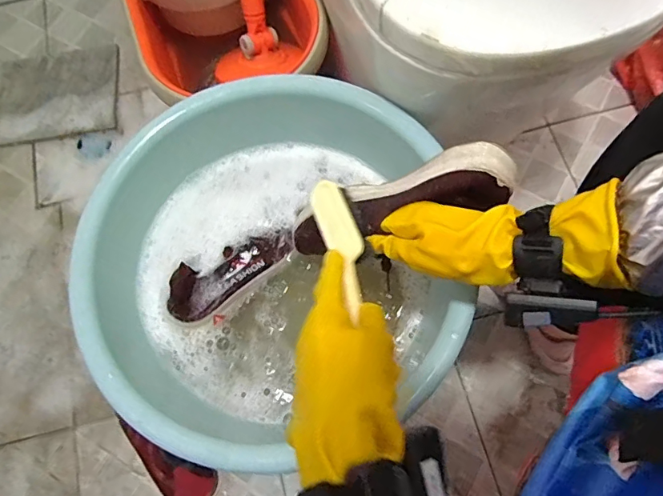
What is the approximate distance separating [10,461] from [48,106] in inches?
24.96

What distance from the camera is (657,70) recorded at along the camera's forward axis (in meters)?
0.77

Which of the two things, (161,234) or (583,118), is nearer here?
(161,234)

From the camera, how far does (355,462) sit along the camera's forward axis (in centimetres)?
25.9

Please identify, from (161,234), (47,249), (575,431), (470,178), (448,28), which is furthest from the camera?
(47,249)

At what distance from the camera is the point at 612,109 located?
86.0 cm

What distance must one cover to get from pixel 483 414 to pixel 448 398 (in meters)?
0.06

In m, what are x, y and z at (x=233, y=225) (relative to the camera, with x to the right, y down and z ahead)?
(-0.131, -0.030, 0.618)

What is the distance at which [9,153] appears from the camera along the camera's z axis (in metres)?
0.90

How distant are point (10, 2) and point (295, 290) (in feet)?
3.18

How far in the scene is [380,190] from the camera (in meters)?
0.48

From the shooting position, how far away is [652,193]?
0.30 meters

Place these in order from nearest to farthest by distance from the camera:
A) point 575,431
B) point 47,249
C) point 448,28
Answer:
point 575,431, point 448,28, point 47,249

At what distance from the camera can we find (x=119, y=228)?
0.63 metres

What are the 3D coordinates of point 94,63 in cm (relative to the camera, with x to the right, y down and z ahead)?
(-47.3, -36.9, 93.0)

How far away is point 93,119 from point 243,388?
63.9 cm

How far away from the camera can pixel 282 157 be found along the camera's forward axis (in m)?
0.65

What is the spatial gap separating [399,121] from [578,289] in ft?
0.91

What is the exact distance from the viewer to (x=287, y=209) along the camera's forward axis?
622 mm

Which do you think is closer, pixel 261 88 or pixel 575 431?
pixel 575 431

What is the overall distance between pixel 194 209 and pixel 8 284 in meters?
0.45

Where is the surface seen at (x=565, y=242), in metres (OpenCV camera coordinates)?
(0.174, -0.004, 0.345)

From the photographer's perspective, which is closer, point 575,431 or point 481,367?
point 575,431
